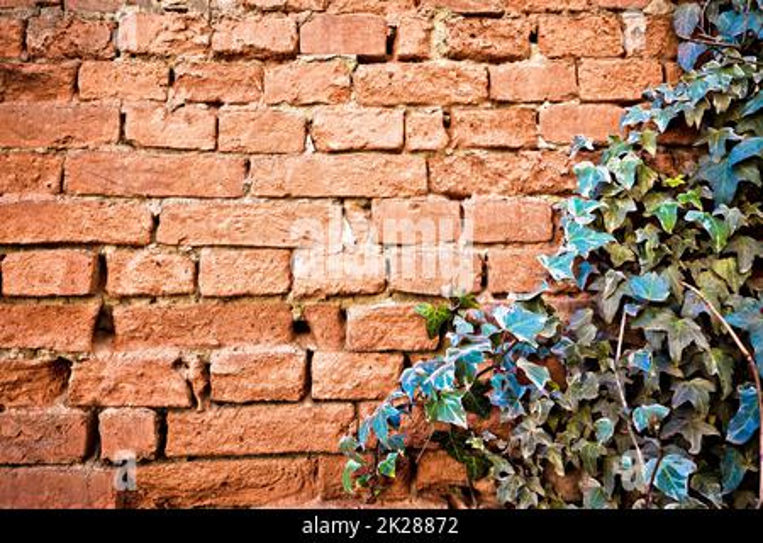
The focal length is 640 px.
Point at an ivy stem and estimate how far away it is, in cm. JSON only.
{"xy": [623, 392], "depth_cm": 84.4}
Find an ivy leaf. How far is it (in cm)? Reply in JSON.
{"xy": [672, 475], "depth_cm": 80.6}
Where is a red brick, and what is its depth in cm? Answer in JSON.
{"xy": [258, 430], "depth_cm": 88.6}
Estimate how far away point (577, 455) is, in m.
0.863
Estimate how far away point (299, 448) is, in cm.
88.7
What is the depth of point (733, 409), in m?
0.859
